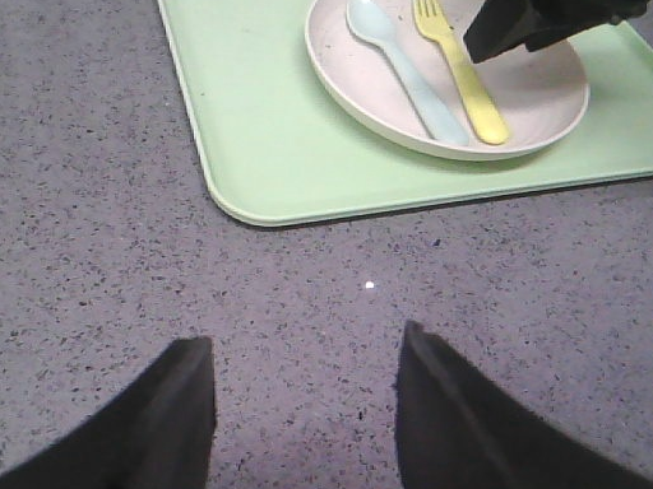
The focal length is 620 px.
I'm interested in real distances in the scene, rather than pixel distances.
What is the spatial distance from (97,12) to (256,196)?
19.6cm

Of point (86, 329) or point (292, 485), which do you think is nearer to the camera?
point (292, 485)

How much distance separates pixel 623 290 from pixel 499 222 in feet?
0.26

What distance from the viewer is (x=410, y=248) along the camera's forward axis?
0.36 m

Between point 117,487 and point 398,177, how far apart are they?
329 mm

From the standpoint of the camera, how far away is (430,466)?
0.323ft

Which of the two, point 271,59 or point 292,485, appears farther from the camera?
point 271,59

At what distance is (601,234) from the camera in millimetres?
391

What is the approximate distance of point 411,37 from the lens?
18.58 inches

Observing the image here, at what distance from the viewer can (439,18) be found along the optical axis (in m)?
0.48

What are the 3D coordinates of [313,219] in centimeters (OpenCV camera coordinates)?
(-0.7, -1.4, 34.6)

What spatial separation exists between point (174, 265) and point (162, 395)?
0.774 feet

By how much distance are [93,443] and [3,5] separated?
43.2 centimetres

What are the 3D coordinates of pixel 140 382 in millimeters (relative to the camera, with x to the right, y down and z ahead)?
(-28, 21, 96)

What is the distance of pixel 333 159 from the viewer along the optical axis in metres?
0.38

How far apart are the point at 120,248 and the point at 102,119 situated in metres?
0.10

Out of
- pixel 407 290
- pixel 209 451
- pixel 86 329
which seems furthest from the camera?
pixel 407 290

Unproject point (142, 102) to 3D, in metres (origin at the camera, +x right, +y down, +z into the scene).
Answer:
(-0.116, -0.089, 0.387)

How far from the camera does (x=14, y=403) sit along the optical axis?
0.872 feet

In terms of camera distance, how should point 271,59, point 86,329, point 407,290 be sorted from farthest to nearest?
point 271,59
point 407,290
point 86,329

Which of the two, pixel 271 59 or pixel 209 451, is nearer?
pixel 209 451

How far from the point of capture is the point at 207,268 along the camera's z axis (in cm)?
32.3

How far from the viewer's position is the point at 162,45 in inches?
16.67
